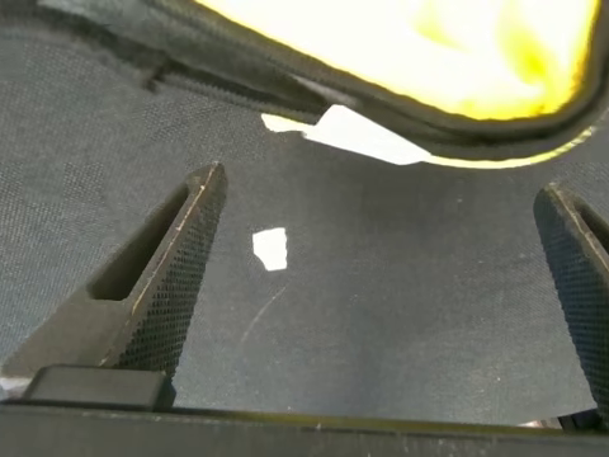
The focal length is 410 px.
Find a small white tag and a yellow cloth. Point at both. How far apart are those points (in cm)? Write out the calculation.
Small white tag: at (343, 131), depth: about 19.4 cm
Yellow cloth: at (484, 57), depth: about 17.7 cm
Offset across the image: about 6.7 cm
Depth offset = 19.4 - 17.7 = 1.7 cm
Straight-line distance = sqrt(offset across the image^2 + depth offset^2) = sqrt(6.7^2 + 1.7^2) = 6.9 cm
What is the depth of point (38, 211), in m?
0.203
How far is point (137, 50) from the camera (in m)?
0.171
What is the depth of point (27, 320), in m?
0.236
